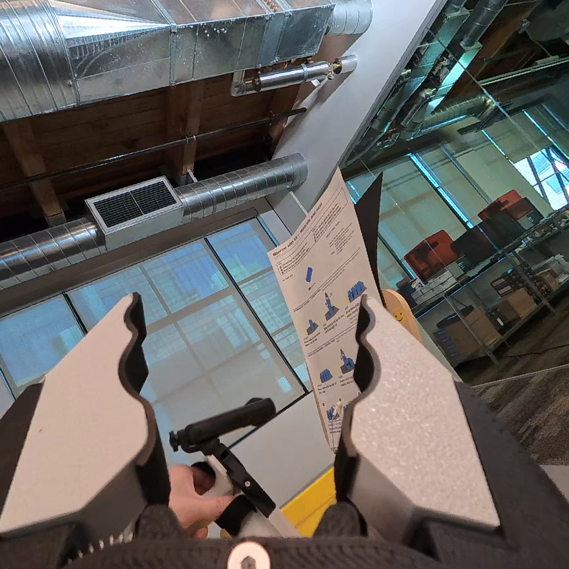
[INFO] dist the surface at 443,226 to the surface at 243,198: 316cm
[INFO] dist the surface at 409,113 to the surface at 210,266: 277cm
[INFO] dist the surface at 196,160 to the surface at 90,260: 153cm
